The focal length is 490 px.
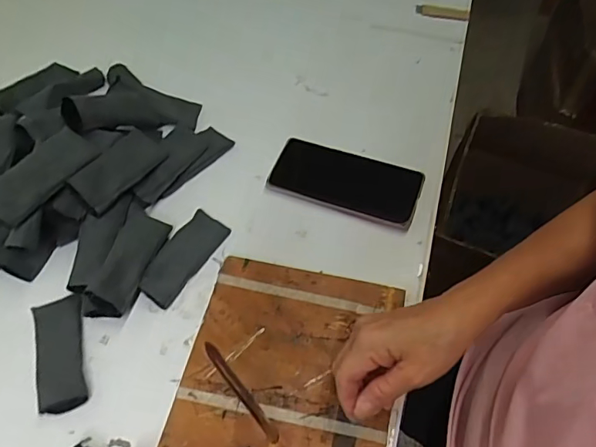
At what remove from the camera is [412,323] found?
1.110ft

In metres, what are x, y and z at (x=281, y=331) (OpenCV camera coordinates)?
(-0.014, 0.097, 0.434)

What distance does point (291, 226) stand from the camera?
512 millimetres

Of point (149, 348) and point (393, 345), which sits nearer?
point (393, 345)

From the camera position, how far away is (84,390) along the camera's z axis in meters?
0.42

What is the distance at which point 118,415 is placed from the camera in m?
0.41

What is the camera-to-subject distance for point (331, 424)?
39.0 cm

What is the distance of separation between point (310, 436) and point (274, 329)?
0.314ft

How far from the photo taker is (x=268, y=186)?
52.5 centimetres

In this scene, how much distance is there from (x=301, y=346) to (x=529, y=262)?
0.662 feet

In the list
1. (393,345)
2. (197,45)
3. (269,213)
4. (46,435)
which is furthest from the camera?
(197,45)

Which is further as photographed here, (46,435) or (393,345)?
(46,435)

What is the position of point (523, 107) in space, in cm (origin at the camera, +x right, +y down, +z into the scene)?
(78.7, -40.5, 166.3)

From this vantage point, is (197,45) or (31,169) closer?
(31,169)

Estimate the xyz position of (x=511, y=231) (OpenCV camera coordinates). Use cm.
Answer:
(49.2, 1.9, 109.0)

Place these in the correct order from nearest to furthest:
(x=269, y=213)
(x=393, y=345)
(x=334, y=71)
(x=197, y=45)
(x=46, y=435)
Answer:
1. (x=393, y=345)
2. (x=46, y=435)
3. (x=269, y=213)
4. (x=334, y=71)
5. (x=197, y=45)

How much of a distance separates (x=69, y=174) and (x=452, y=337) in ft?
1.18

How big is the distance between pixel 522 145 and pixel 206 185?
0.70 m

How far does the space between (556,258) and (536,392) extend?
0.342 ft

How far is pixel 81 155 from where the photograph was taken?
46.5 centimetres

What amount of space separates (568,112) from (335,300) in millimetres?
1040

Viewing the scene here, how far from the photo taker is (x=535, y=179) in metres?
1.03

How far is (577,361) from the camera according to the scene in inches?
11.29
